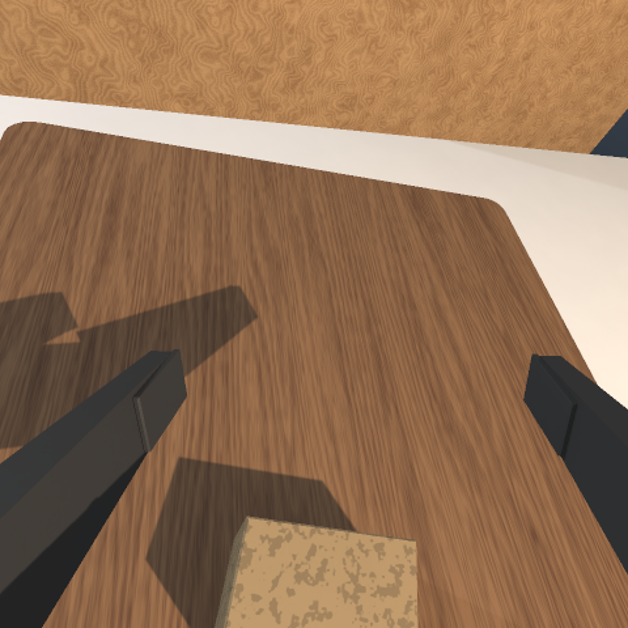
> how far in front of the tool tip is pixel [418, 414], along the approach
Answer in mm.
107 mm
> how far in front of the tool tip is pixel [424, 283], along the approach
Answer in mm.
202 mm
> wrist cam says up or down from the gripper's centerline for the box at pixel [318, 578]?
down
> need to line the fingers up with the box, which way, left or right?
left
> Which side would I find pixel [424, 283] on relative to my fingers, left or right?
right
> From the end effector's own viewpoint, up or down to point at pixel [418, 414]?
down
